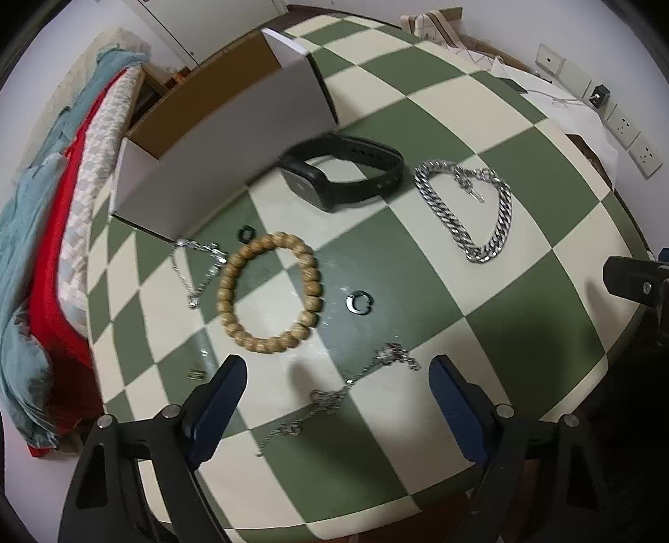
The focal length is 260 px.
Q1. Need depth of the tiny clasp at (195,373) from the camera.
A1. 16.4 cm

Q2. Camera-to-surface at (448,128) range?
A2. 16.0 cm

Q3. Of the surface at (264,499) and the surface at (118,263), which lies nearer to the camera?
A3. the surface at (264,499)

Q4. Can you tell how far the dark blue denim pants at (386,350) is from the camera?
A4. I can't spot any dark blue denim pants.

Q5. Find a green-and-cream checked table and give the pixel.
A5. (376,81)

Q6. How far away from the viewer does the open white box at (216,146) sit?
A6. 15.0 cm

